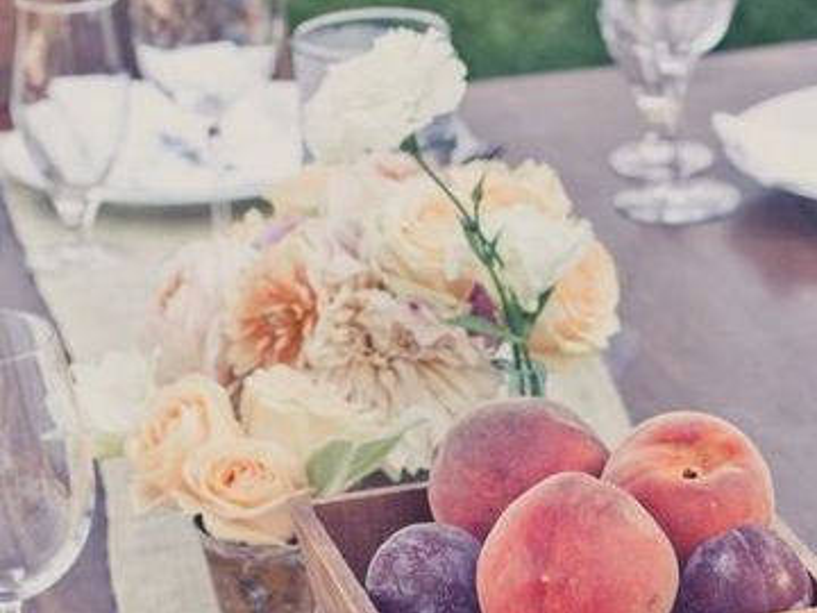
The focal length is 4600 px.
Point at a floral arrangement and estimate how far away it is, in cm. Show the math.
Position in the image: (348, 309)
Edge pixels: (130, 486), (538, 164)
Size in the image = √((538 − 130)² + (486 − 164)²) = 520 px
Physical size ≈ 21.8 cm
Depth = focal length × physical size / size in the image = 4600 × 21.8 / 520 = 192.8 cm
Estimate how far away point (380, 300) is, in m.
1.92
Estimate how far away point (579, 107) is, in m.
2.76
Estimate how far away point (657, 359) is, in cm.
232.6
